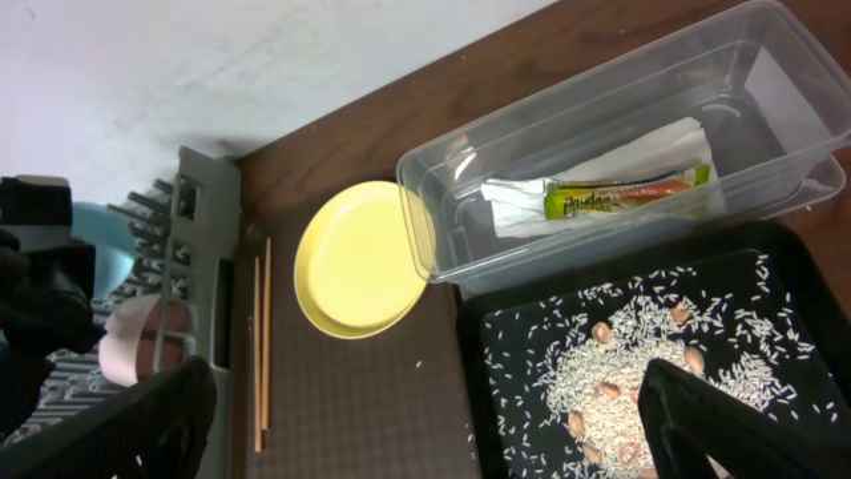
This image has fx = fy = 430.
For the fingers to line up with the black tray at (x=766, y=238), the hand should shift 27.0 centimetres right.
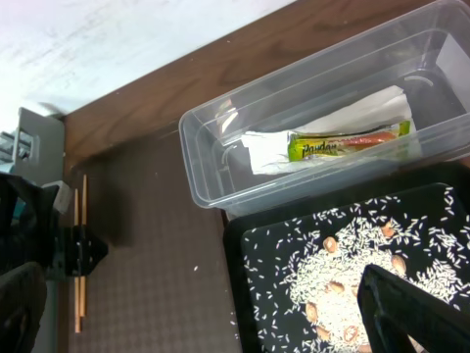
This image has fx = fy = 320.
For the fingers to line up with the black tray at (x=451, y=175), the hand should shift 27.0 centimetres right.
